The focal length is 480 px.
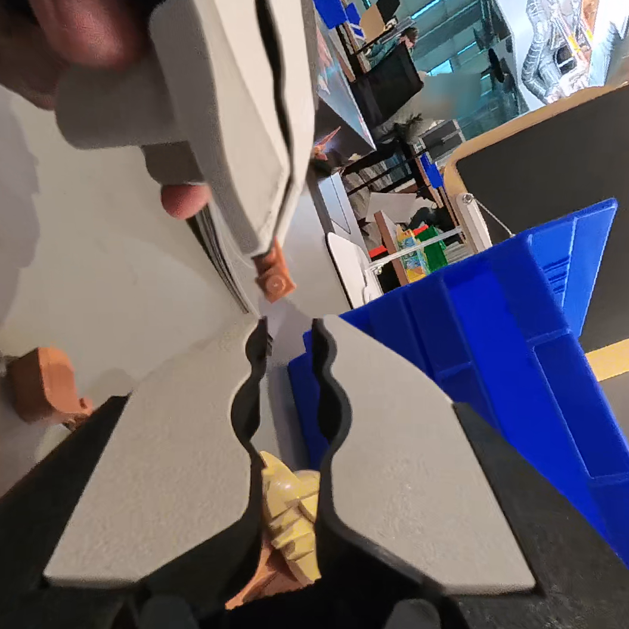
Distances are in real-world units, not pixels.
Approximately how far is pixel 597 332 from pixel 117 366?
22.52 inches

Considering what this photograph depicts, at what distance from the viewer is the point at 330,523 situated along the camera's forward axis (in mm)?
70

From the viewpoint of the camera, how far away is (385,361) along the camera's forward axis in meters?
0.11

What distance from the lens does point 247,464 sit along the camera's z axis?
7.8 cm

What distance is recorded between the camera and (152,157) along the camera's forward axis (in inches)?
6.47

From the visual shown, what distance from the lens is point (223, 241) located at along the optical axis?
0.33 meters

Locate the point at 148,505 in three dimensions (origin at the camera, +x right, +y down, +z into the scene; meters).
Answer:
(-0.025, 0.029, 0.069)

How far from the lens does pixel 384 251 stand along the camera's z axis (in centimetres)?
197.4

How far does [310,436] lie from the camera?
1.063 ft

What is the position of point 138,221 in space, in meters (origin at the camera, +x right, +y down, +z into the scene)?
(-0.099, -0.049, 0.267)

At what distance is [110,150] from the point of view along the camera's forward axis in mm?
271

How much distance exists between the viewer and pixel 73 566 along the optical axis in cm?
6.0

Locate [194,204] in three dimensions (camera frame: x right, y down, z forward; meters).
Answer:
(-0.042, -0.036, 0.165)
